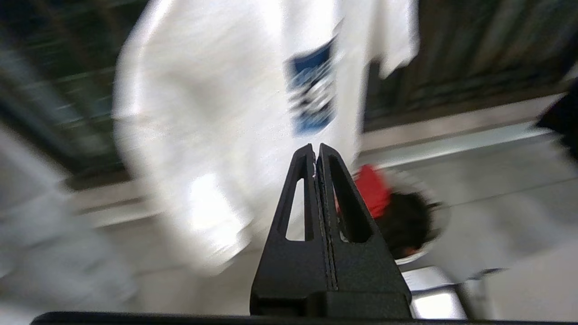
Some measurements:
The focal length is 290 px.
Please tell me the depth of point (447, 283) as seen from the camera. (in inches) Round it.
39 inches
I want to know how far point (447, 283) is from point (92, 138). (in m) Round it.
1.44 metres
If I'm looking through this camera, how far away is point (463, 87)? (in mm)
1268 millimetres
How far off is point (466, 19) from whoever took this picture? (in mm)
994 millimetres
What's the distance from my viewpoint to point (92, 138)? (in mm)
1186 millimetres
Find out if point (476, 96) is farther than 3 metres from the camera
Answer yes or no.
No
